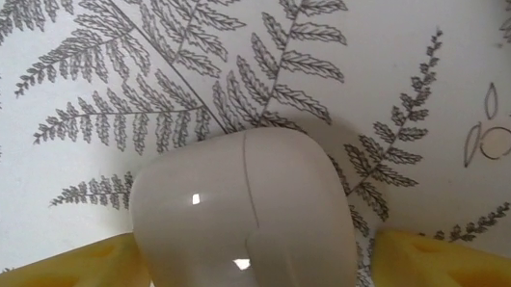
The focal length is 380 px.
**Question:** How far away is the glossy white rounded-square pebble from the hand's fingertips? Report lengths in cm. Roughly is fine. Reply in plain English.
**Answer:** 2 cm, roughly.

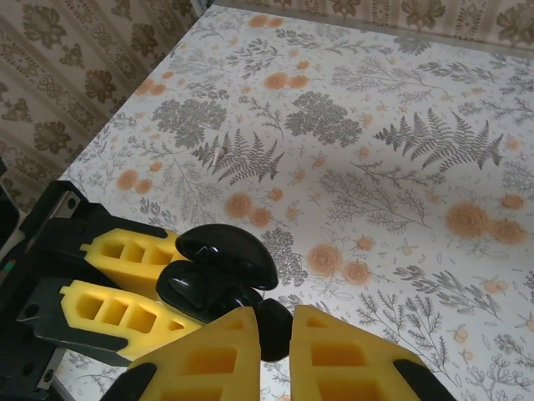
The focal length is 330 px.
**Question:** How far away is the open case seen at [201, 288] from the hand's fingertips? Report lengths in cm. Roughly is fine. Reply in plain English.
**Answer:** 5 cm, roughly.

